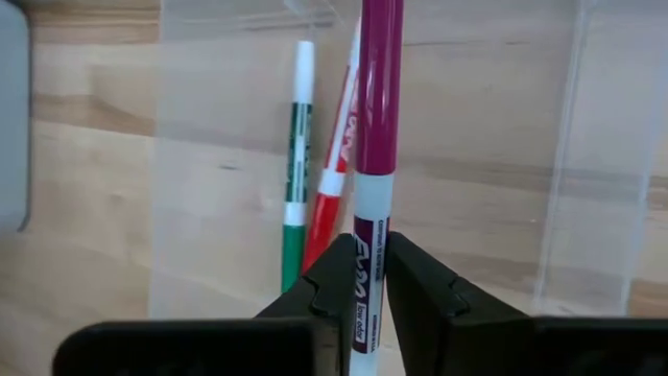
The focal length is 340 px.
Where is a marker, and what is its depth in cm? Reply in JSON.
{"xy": [377, 24], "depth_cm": 8.4}
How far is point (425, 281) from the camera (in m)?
0.071
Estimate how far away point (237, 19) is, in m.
0.186
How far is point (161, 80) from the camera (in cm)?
21.0
